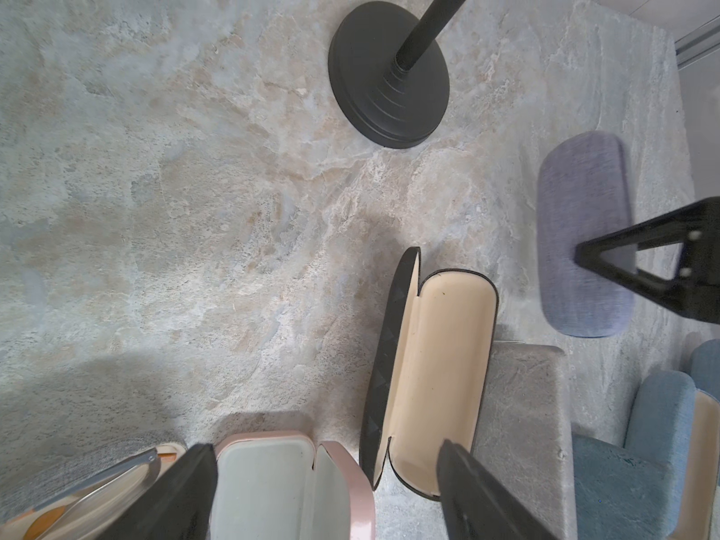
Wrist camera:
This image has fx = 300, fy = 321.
Are the camera and the point at <234, 96> separated by more than 40 centimeters? Answer: nope
The point at <237, 475> or the point at <534, 366>: which one is farther away from the camera? Answer: point at <534, 366>
In terms of distance to the camera, which is greater: the point at <237, 362> or the point at <39, 482>? Answer: point at <237, 362>
How far is the point at <513, 465> from me, looking through this camera? In cm, please. Leave out the unit. Answer: 22.4
How far off is the point at <364, 460> from whoever took this picture? In cm, please. Leave out the unit. Answer: 18.3
Tell me the distance between the point at <237, 475> and the point at <237, 362>. In cm, please. Leave out the unit. Answer: 6.7
